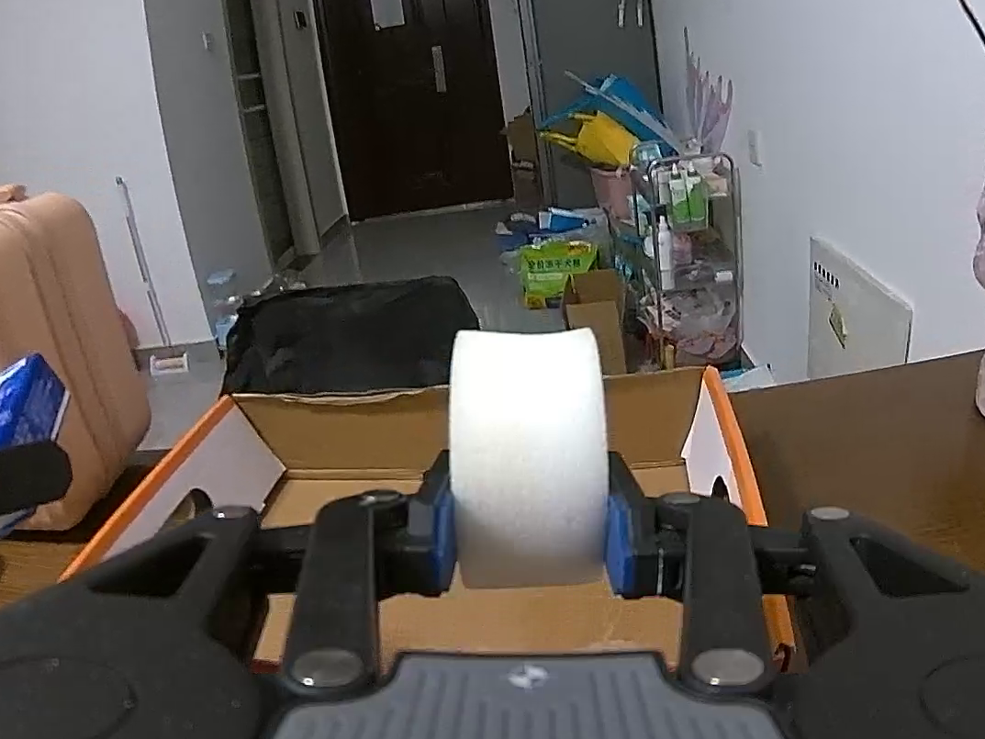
For the white roll at (526, 399), the width is 1.1 inches.
The overall length of the white roll at (526, 399) works out to 1.9 inches.
Looking at the box at (592, 296) and the white roll at (526, 399), the camera sits closer to the white roll.
